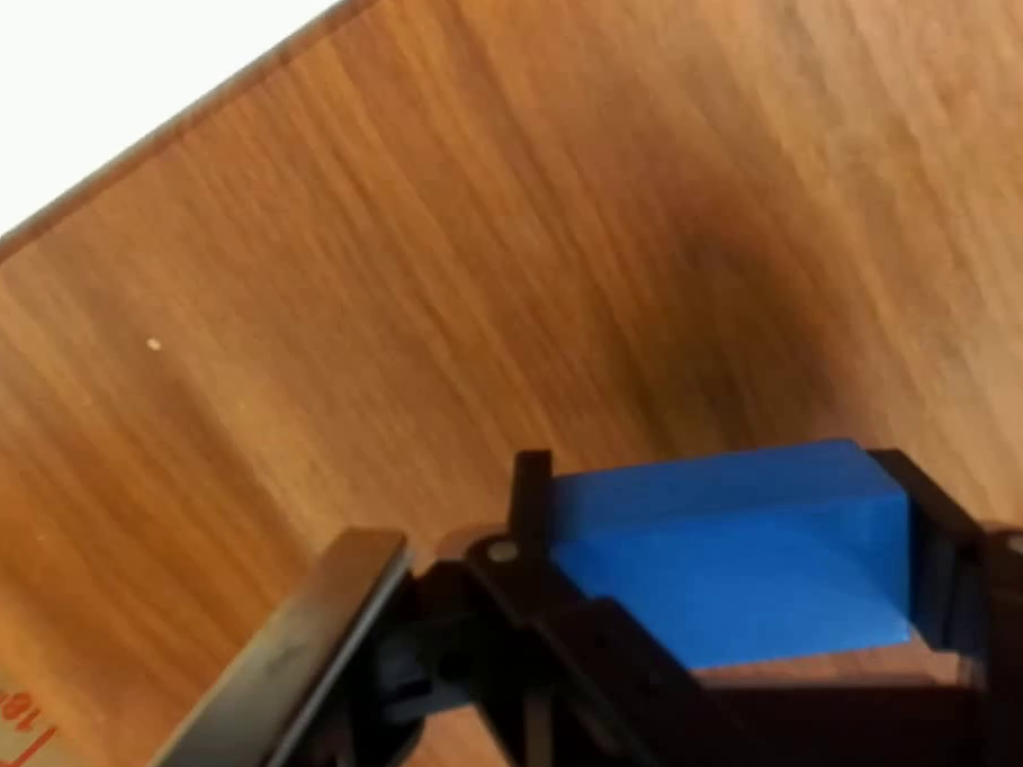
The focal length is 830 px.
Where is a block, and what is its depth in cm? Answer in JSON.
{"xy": [747, 579], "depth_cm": 14.0}
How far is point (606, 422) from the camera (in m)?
0.19
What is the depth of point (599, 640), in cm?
9.3
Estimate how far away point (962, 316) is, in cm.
17.4
